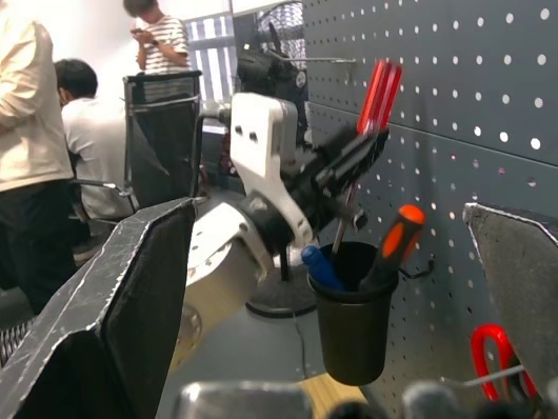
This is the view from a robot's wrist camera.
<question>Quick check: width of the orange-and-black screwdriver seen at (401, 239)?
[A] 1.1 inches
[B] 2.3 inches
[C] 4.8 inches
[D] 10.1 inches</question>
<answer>A</answer>
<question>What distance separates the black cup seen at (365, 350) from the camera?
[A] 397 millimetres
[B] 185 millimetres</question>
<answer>A</answer>
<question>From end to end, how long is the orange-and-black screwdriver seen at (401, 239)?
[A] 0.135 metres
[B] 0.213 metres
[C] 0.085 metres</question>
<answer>C</answer>
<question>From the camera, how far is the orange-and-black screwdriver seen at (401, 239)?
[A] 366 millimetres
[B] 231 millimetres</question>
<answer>A</answer>
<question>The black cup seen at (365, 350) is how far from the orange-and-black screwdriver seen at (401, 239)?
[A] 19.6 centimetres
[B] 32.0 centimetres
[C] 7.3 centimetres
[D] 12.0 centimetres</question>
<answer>D</answer>
